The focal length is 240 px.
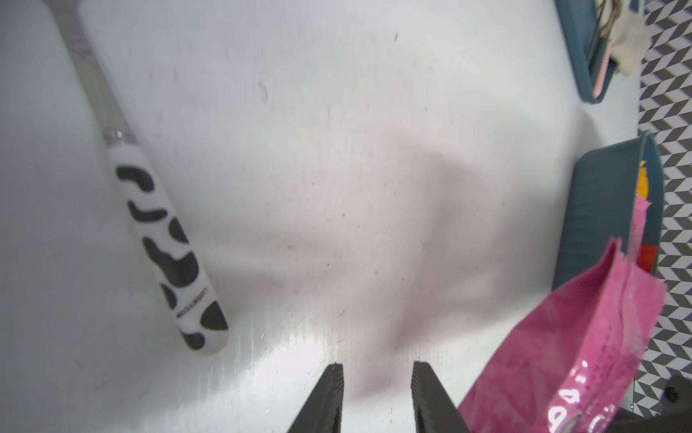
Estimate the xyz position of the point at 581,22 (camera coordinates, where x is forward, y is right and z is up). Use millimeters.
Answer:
(328, 307, 255)

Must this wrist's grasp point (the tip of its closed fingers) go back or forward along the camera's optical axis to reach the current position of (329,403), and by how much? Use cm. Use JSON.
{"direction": "back", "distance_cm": 2.7}

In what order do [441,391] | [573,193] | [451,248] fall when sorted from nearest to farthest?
1. [441,391]
2. [451,248]
3. [573,193]

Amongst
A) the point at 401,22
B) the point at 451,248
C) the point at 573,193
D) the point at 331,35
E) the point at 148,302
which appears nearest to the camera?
the point at 148,302

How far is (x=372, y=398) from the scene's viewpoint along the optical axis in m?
0.161

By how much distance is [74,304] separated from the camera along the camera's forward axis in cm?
8.9

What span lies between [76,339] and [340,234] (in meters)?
0.115

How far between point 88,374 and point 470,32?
0.313m

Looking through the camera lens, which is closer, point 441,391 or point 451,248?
point 441,391

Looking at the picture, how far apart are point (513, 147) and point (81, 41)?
31.3cm

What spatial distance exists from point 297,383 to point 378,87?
17.3cm

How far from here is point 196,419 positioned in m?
0.109

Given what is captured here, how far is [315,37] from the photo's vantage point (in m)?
0.134

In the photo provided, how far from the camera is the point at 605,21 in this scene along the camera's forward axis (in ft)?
1.152

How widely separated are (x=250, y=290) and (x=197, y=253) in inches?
1.14

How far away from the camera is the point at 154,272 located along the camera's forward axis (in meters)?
0.100

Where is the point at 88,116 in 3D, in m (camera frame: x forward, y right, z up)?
(0.089, -0.098, 0.037)

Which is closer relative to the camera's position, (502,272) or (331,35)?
(331,35)

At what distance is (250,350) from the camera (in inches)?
4.76

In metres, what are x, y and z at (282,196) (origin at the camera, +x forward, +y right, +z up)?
(0.126, -0.038, 0.013)

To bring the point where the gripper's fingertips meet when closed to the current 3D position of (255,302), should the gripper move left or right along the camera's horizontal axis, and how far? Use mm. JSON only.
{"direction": "left", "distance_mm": 50}

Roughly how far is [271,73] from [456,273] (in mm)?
190

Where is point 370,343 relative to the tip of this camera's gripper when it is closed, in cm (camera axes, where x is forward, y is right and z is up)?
(6.4, 1.0, -2.4)

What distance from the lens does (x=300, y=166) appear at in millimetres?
131

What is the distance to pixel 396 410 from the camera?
17.4cm

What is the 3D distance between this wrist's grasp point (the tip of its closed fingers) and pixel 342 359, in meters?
0.061

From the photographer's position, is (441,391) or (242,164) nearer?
(441,391)
